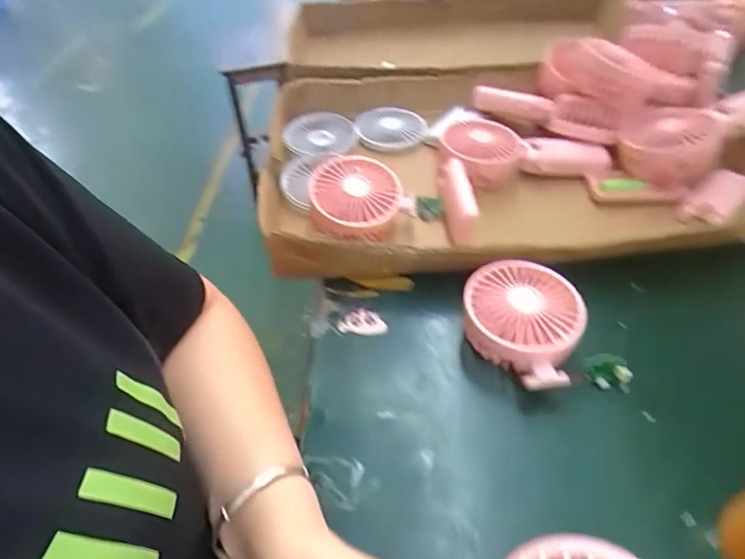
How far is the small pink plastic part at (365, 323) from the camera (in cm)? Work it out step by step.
Endpoints: (335, 323), (388, 328)
True size ≈ 4.6 cm
Size in the image = √((388 − 335)² + (328 − 323)²) = 53 px
Focal length ≈ 470 px
Depth = focal length × true size / size in the image = 470 × 4.6 / 53 = 40.8 cm
